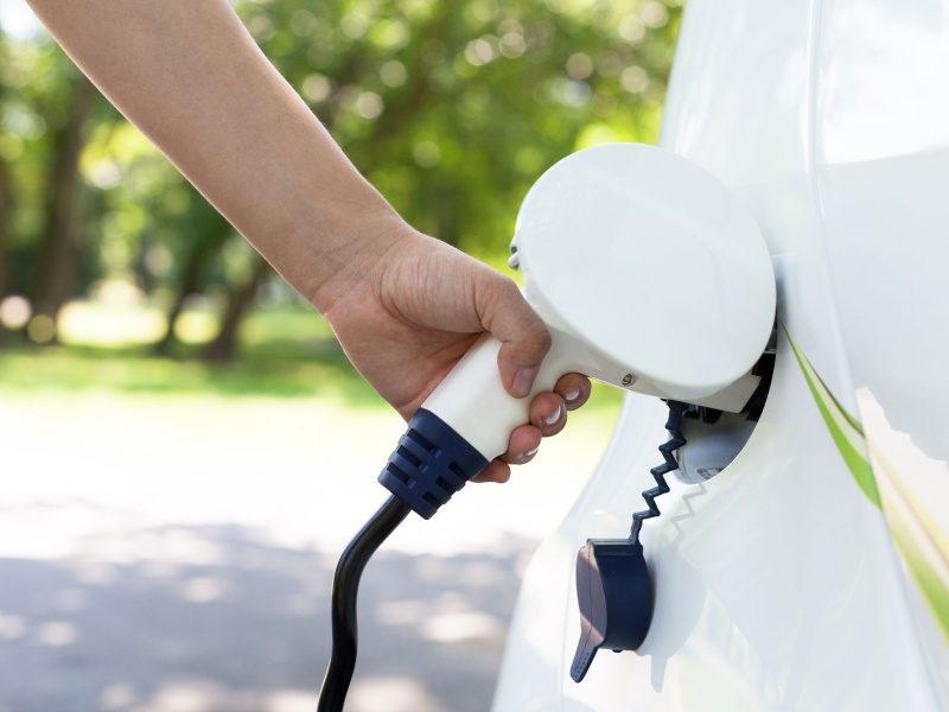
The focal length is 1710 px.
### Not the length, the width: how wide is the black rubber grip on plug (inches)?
1.7 inches

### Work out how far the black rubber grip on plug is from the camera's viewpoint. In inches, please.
33.2 inches

